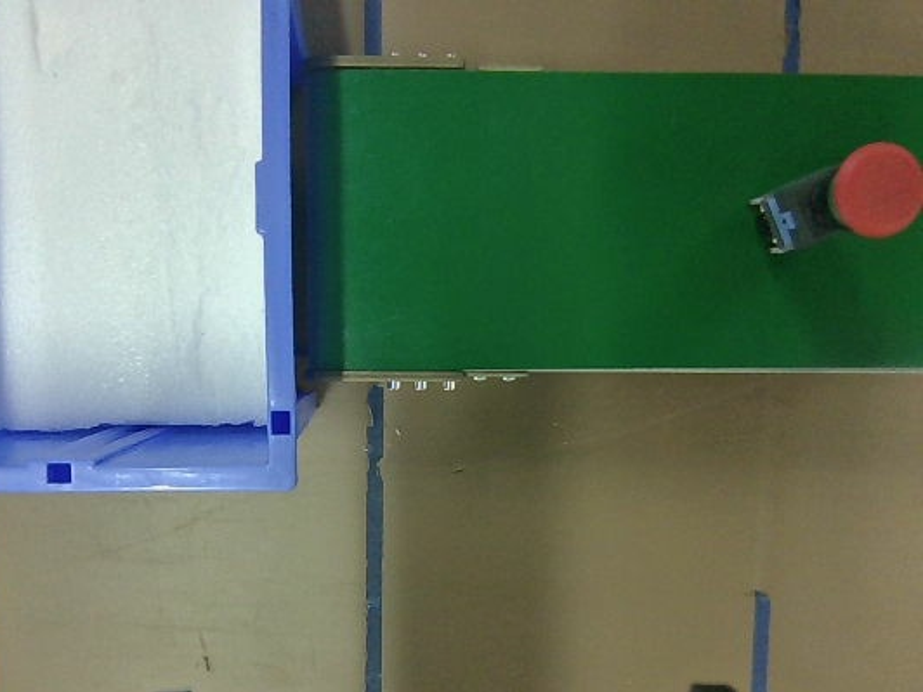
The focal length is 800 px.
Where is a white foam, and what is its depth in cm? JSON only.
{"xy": [115, 108], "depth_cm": 43.2}
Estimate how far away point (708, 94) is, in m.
0.396
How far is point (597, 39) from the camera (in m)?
0.466
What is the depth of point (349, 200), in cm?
39.8
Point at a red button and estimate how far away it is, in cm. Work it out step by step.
Pixel: (878, 181)
Edges: (877, 143), (877, 236)
Size in the image = 236 - 143 = 93 px
Actual size ~ 3.7 cm
Depth = focal length * actual size / size in the image = 800 * 3.7 / 93 = 31.8 cm
